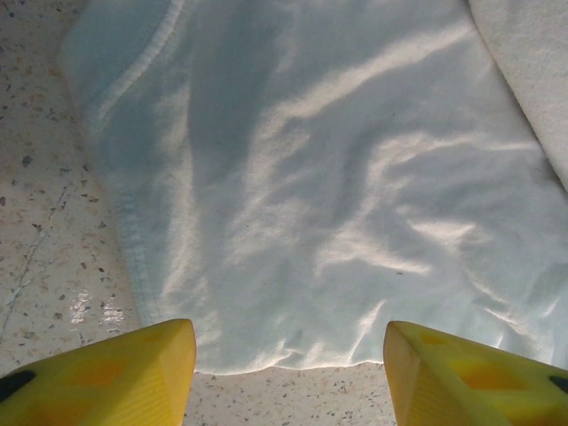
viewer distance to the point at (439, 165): 18.0 cm
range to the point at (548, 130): 19.2 cm
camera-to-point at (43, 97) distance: 12.8 cm
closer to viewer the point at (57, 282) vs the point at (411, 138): The point at (57, 282)
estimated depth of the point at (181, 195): 15.0 cm
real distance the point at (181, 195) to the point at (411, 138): 11.4 cm
